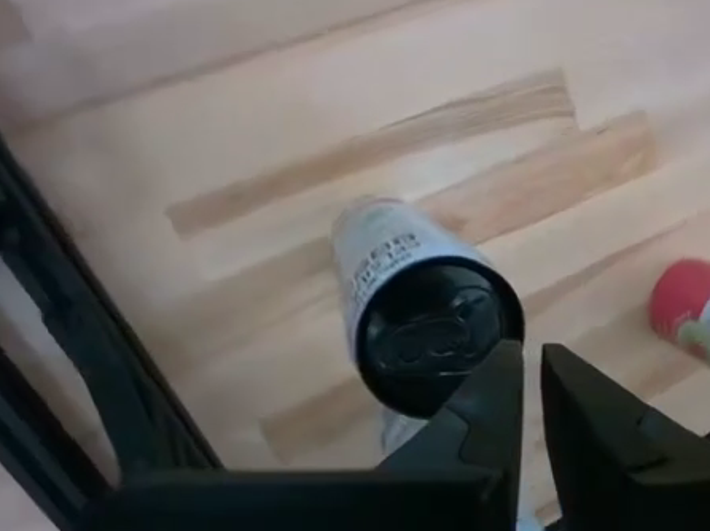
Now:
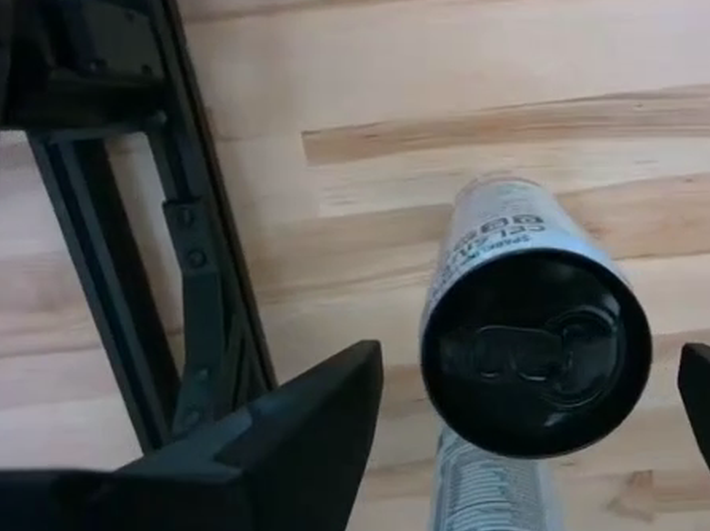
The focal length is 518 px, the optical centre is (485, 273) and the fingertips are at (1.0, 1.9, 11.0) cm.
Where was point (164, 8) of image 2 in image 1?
out of view
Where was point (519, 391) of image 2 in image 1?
[436, 367]
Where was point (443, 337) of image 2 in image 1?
[369, 346]
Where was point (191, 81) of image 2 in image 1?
[32, 190]
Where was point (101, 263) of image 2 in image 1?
out of view
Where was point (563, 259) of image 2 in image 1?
[440, 263]
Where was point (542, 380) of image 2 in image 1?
[451, 354]
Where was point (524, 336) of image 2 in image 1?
[429, 326]
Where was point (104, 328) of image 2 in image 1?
[9, 461]
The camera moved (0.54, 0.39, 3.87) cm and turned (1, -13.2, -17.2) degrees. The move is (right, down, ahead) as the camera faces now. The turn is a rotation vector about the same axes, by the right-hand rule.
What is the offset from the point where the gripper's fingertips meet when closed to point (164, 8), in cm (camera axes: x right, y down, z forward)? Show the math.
Same point in image 1: out of view, so can't triangulate
Estimated depth ≈ 22.1 cm
Right of the camera ≈ -13.9 cm
Down from the camera ≈ -11.5 cm
Offset = (right, down, depth) − fingertips = (-13.9, -11.5, 22.1) − (1.0, 1.9, 11.0) = (-14.9, -13.4, 11.1) cm
Between the fingers? no
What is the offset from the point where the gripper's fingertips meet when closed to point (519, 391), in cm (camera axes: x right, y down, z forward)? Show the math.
Same point in image 1: (436, 367)
Lens distortion: small
With the camera's turn undone = (436, 367) rotated by (-1, 13.2, 17.2) degrees = (527, 375)
Shift in y = 375 − 391 = -16 px
Pixels from centre = 375 − 273 = 102 px
Depth = (focal length × move down − pixels from centre × move ahead) ÷ shift = (518 × 0.39 − 102 × 3.87) ÷ (-16) = (202.02 − 394.74) ÷ (-16) = -192.72 ÷ (-16) = 12.0 cm
Right of the camera = (x − centre x) × depth ÷ focal length = (519 − 485) × 12.0 ÷ 518 = 0.8 cm
Down from the camera = (y − centre y) × depth ÷ focal length = (391 − 273) × 12.0 ÷ 518 = 2.7 cm
Offset = (right, down, depth) − fingertips = (0.8, 2.7, 12.0) − (1.0, 1.9, 11.0) = (-0.2, 0.8, 1.0) cm
Between the fingers? maybe
